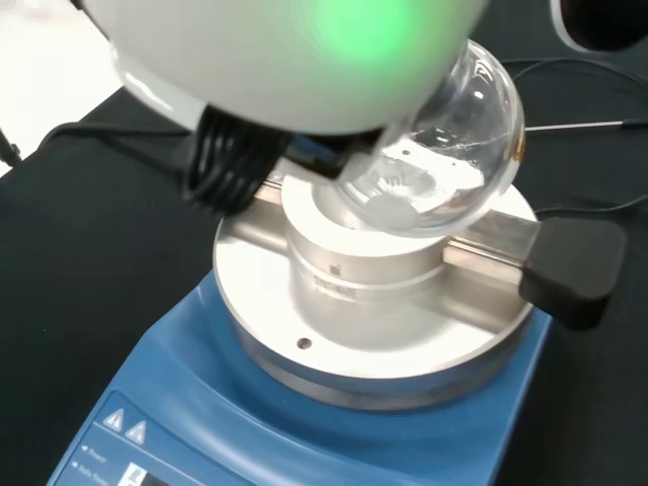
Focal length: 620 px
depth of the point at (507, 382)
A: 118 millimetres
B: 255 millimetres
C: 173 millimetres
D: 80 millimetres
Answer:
B
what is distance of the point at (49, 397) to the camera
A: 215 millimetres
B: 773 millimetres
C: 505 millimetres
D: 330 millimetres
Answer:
D
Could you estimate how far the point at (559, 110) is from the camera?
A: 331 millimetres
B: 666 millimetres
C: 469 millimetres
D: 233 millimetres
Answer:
C
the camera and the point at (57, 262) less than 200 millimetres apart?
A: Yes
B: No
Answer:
B
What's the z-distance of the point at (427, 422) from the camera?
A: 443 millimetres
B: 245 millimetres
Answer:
B
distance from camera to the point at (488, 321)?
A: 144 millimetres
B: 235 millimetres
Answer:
B
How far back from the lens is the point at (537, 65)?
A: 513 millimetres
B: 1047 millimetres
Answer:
A
